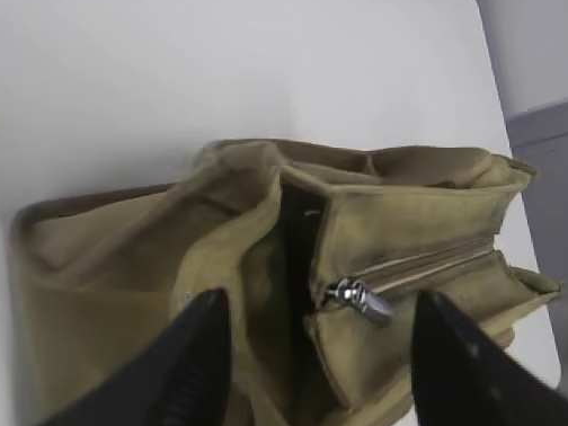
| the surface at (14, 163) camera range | 26.8 centimeters |
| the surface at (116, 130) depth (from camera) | 30.1 centimeters |
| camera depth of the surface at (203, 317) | 10.3 centimeters |
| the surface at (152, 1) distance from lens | 32.3 centimeters |
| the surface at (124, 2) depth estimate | 31.1 centimeters |
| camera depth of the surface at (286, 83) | 38.9 centimeters |
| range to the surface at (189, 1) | 34.0 centimeters |
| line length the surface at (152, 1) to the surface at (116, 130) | 8.3 centimeters |
